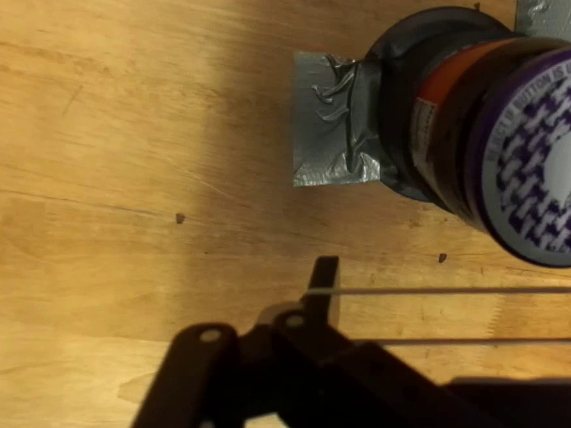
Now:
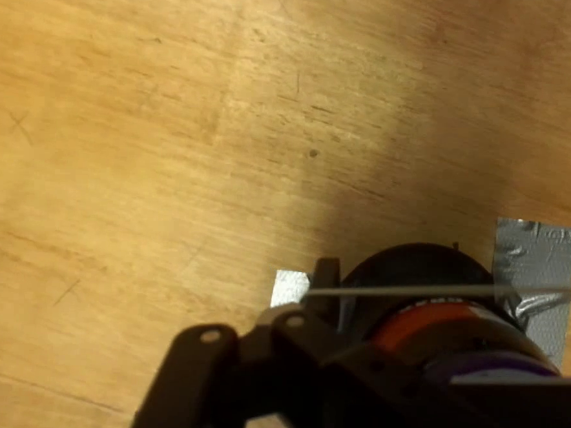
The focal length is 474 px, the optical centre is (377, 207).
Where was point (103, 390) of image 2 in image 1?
[139, 198]
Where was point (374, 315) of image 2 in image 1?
[414, 71]
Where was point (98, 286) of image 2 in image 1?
[105, 90]
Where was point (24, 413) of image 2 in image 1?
[65, 229]
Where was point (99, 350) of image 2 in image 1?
[125, 158]
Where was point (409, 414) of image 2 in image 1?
on the gripper
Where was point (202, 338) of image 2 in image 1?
on the gripper
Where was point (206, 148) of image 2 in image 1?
out of view
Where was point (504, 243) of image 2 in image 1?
out of view
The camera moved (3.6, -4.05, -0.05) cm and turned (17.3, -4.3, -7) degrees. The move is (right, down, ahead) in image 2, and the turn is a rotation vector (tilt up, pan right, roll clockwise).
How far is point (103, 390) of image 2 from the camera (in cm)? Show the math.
Same point in image 1: (139, 198)
Lens distortion: small
Without the rotation = (139, 198) rotated by (-17.3, 4.3, 7) degrees = (170, 315)
Disparity in y = 315 - 390 = -75 px
Pixels from centre = 315 - 207 = 108 px
Depth = (focal length · move down - pixels from centre · move ahead) / disparity = (474 · (-4.05) - 108 · (-0.05)) / (-75) = (-1919.7 - (-5.4)) / (-75) = -1914.3 / (-75) = 25.5 cm
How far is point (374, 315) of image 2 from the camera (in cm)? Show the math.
Same point in image 1: (414, 71)
Lens distortion: small
Without the rotation = (414, 71) rotated by (-17.3, 4.3, 7) degrees = (455, 224)
Disparity in y = 224 - 315 = -91 px
Pixels from centre = 224 - 207 = 17 px
Depth = (focal length · move down - pixels from centre · move ahead) / disparity = (474 · (-4.05) - 17 · (-0.05)) / (-91) = (-1919.7 - (-0.85)) / (-91) = -1918.85 / (-91) = 21.1 cm
